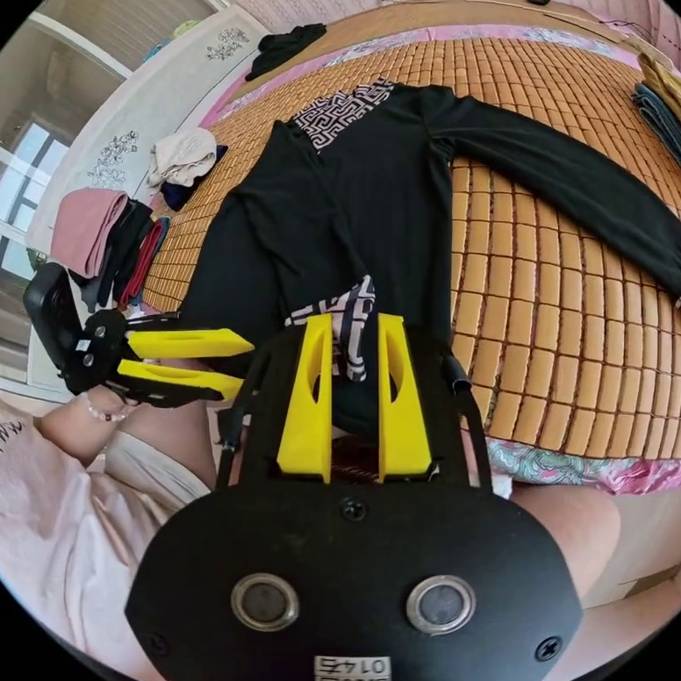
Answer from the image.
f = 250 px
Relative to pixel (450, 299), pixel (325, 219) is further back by 0.090 m.
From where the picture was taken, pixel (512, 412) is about 0.174 m away.
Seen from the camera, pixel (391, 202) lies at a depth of 0.258 m.
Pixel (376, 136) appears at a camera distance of 0.291 m.
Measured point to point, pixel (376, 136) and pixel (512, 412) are 0.401 m apart.
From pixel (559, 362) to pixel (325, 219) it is 0.308 m.
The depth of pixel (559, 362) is 0.160 m.
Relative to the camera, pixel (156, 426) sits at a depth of 0.352 m.
